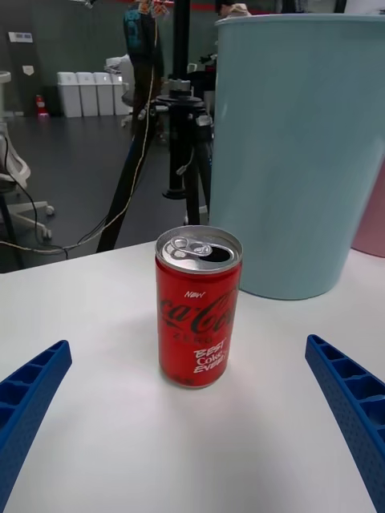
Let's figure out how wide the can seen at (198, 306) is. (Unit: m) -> My estimate is 0.048m.
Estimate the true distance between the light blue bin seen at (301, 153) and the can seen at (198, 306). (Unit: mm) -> About 137mm apart.
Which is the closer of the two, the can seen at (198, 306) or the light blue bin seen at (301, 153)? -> The can is the nearer one.
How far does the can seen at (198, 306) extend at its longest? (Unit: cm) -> That's around 11.1cm.
